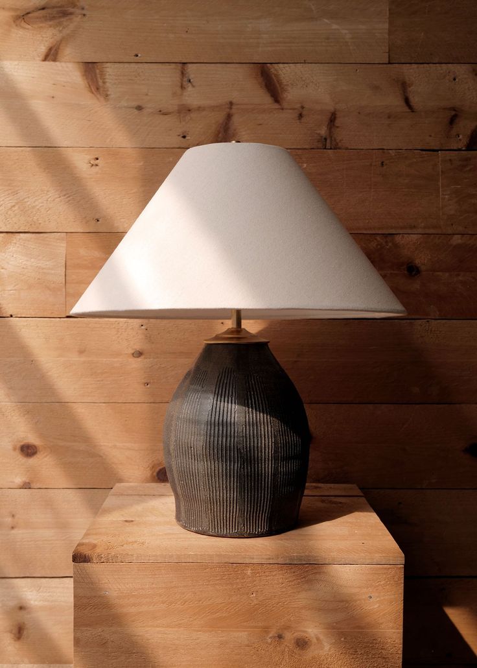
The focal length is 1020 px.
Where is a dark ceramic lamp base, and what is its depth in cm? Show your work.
Location: (237, 444)
Opposite edges: (240, 536), (244, 330)
Span in pixels = sqrt((244 - 240)**2 + (536 - 330)**2) = 206 px
Physical span ~ 31.6 cm
Depth = focal length * physical span / span in pixels = 1020 * 31.6 / 206 = 156.5 cm
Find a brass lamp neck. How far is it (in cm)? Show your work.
Location: (236, 333)
Opposite edges: (206, 338), (267, 339)
Span in pixels = sqrt((267 - 206)**2 + (339 - 338)**2) = 61 px
Physical span ~ 9.8 cm
Depth = focal length * physical span / span in pixels = 1020 * 9.8 / 61 = 163.9 cm
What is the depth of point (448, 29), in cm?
191.7
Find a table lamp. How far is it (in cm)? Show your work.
Location: (240, 273)
Opposite edges: (236, 142), (236, 535)
Span in pixels = 535 - 142 = 393 px
Physical span ~ 57.4 cm
Depth = focal length * physical span / span in pixels = 1020 * 57.4 / 393 = 149.0 cm
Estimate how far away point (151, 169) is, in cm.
191.4
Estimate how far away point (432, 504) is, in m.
1.931
